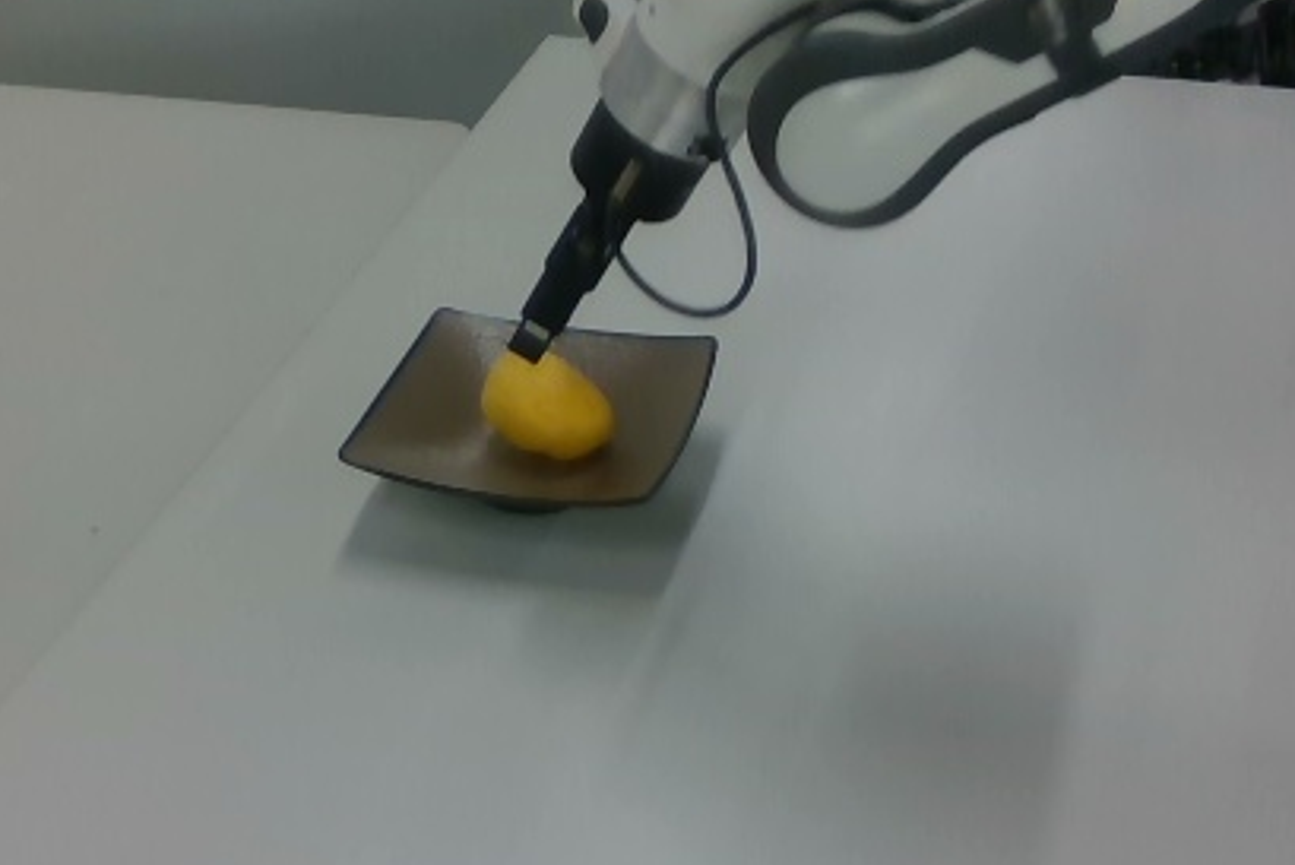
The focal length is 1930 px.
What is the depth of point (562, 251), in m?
1.108
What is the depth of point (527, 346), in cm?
117.8
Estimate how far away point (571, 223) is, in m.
1.148
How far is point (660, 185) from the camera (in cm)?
109.9
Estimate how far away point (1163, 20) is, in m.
0.874
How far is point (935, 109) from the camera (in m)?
0.919
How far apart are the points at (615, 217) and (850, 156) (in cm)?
20.6
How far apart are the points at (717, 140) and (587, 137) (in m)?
0.081
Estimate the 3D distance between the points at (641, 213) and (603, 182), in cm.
2.9
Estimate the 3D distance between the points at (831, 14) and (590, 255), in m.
0.199
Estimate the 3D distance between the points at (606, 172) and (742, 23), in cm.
12.7
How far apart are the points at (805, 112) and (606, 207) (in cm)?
19.7
